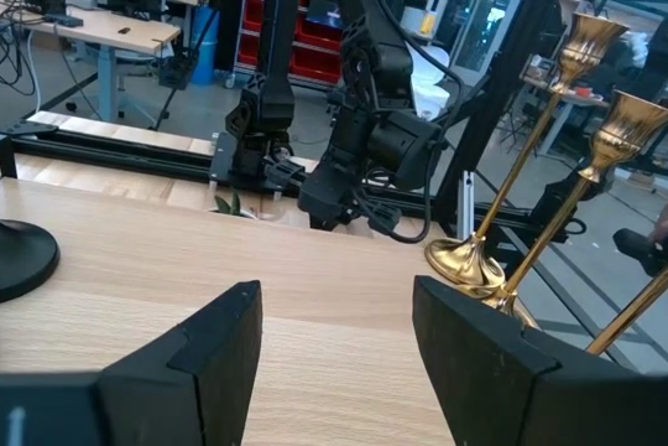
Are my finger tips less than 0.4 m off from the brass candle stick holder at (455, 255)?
Yes
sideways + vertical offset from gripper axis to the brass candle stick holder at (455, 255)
Right: 0.114 m, down: 0.079 m
